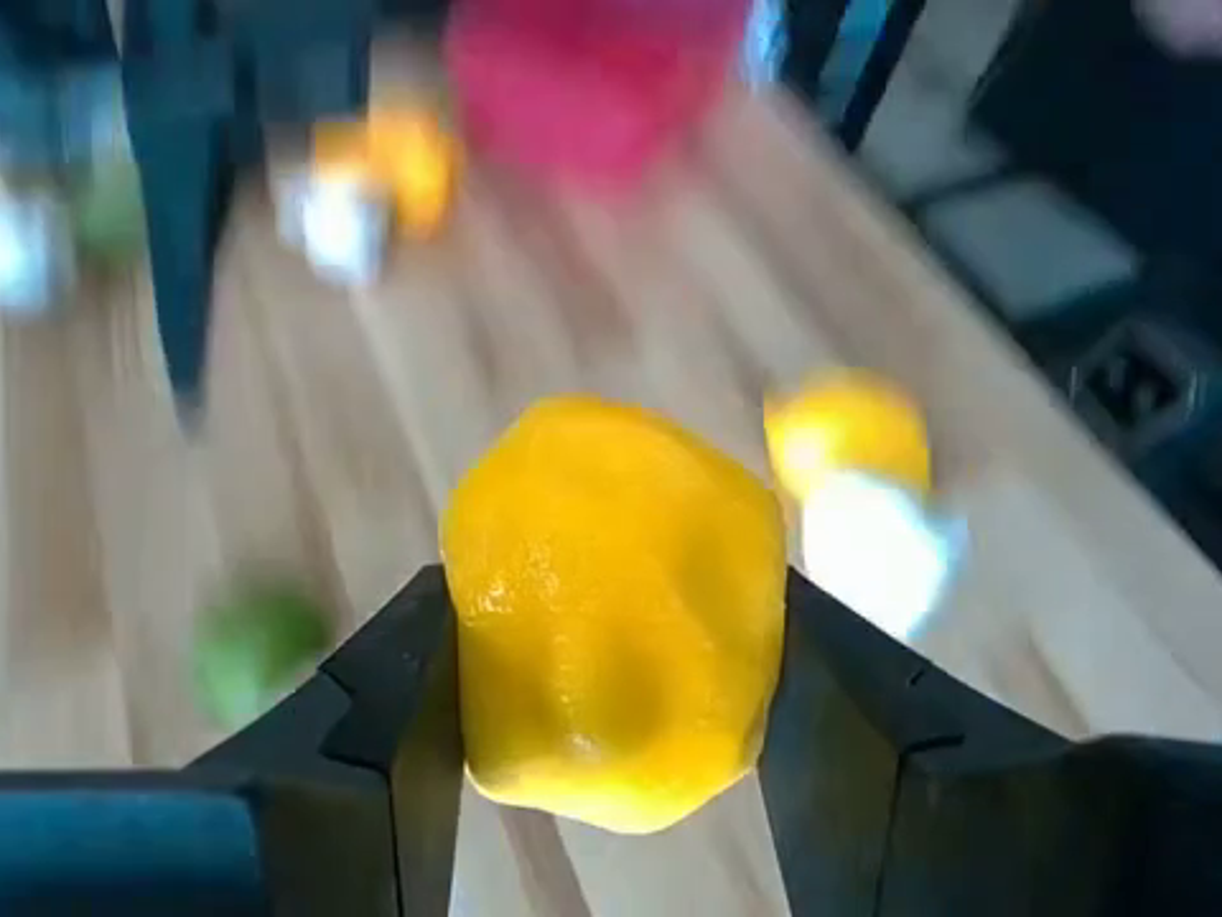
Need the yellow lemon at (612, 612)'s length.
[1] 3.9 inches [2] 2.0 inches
2

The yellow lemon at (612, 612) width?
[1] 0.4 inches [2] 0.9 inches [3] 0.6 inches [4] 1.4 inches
4

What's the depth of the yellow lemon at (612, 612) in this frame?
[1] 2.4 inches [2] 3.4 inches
2

